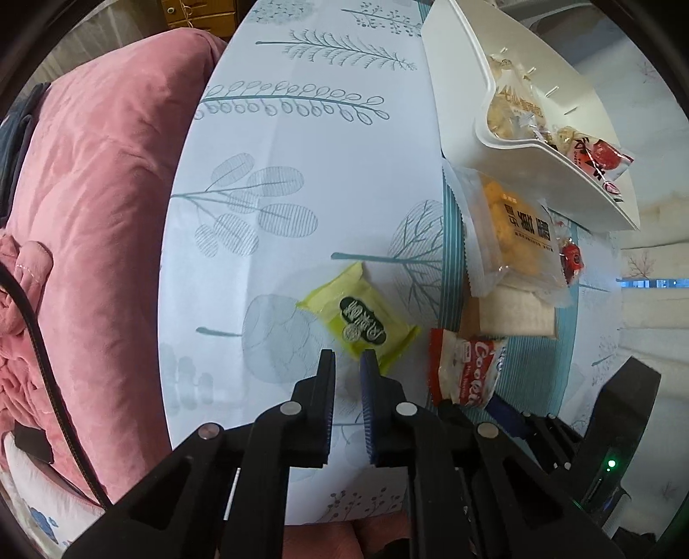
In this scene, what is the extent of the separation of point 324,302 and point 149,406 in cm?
37.8

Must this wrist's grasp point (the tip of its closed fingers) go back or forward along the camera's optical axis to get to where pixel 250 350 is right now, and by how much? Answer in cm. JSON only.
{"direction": "forward", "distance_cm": 3.7}

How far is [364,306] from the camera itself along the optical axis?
170 millimetres

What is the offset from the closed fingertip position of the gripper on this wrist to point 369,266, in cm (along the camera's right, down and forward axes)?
(1.8, -5.2, 5.3)

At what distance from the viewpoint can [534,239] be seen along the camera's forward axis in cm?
16.1

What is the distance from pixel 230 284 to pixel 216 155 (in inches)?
3.80

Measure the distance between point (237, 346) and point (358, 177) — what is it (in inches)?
5.74

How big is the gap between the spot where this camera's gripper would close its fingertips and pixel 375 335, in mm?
43

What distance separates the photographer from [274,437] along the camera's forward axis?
65 millimetres

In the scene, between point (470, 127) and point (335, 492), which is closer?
point (470, 127)

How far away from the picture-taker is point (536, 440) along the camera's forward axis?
0.406ft

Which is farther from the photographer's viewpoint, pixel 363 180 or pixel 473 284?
pixel 363 180

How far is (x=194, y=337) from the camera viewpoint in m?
0.159

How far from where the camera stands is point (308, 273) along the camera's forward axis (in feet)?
0.575

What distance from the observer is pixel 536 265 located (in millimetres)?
159

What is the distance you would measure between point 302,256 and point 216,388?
0.110 meters

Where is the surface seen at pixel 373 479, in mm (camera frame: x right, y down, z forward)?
(26, 160, 185)

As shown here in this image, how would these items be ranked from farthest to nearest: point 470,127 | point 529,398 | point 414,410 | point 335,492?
point 529,398
point 335,492
point 470,127
point 414,410

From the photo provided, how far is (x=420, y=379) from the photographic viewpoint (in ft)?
0.629

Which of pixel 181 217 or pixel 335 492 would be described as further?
pixel 335 492

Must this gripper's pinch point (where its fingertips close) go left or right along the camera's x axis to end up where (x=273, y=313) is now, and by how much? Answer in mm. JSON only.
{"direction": "left", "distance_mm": 46}

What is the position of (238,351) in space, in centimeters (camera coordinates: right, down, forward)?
(-7.0, 4.0, 16.5)

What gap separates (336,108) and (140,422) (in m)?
0.490

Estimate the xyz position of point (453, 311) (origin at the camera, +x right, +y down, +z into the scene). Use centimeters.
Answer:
(8.8, 1.6, 19.8)

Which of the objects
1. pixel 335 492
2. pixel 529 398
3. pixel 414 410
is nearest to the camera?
pixel 414 410

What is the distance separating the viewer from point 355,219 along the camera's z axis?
18.2cm

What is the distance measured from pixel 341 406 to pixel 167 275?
155mm
